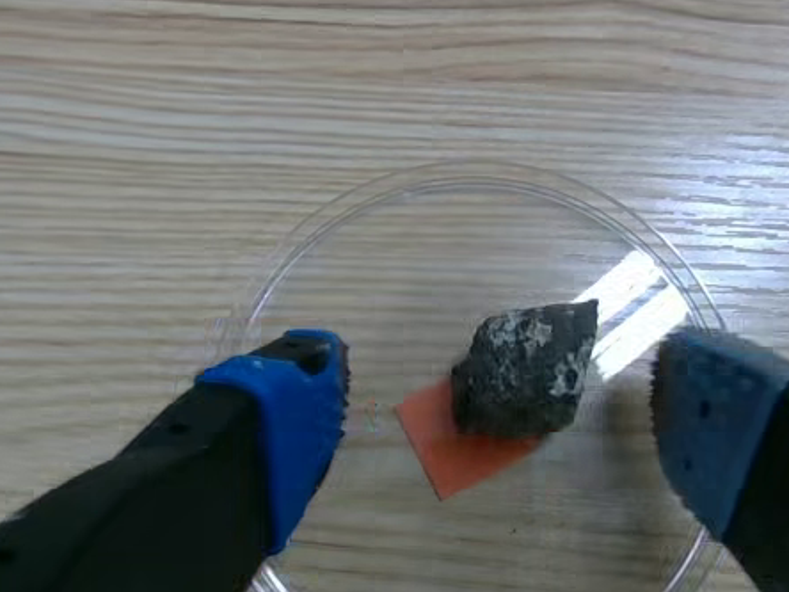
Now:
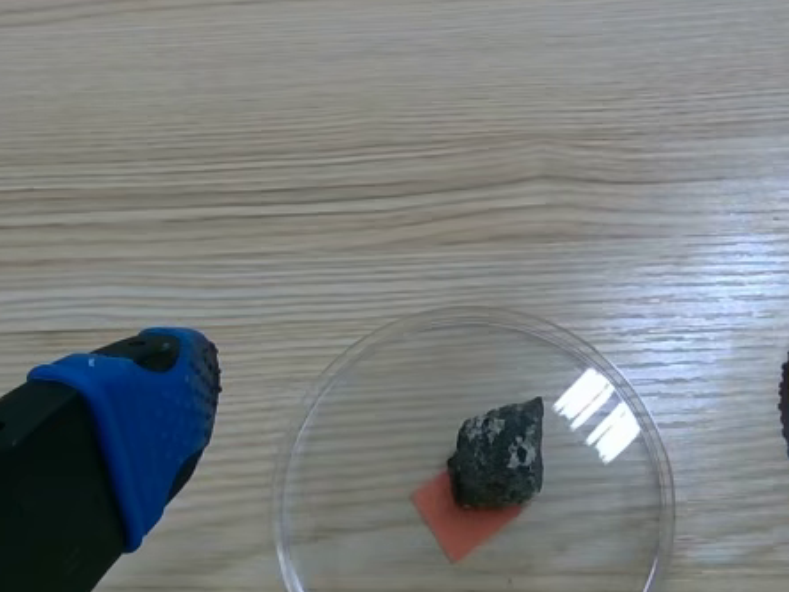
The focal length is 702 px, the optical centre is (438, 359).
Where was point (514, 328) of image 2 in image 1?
[553, 200]
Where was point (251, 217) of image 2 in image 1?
[216, 20]
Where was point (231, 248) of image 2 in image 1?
[187, 59]
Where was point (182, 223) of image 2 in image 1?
[123, 19]
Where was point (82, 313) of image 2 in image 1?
out of view
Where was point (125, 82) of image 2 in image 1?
out of view
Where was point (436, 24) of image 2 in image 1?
out of view
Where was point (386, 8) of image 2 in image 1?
out of view
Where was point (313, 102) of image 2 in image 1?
out of view
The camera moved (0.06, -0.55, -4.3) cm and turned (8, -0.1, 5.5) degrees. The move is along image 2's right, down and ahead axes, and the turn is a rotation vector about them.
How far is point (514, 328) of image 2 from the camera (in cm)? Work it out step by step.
Same point in image 1: (553, 200)
Lens distortion: small
Without the rotation = (553, 200) rotated by (-8, 0.1, -5.5) degrees = (541, 290)
Parallax in y = 290 - 328 = -38 px
Pixels from centre = 290 - 359 = -69 px
Depth = (focal length * move down - pixels from centre * move ahead) / parallax = (702 * (-0.55) - (-69) * (-4.3)) / (-38) = (-386.1 - 296.7) / (-38) = -682.8 / (-38) = 18.0 cm
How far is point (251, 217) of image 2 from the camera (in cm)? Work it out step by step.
Same point in image 1: (216, 20)
Lens distortion: small
Without the rotation = (216, 20) rotated by (-8, 0.1, -5.5) degrees = (204, 155)
Parallax in y = 155 - 217 = -62 px
Pixels from centre = 155 - 359 = -204 px
Depth = (focal length * move down - pixels from centre * move ahead) / parallax = (702 * (-0.55) - (-204) * (-4.3)) / (-62) = (-386.1 - 877.2) / (-62) = -1263.3 / (-62) = 20.4 cm
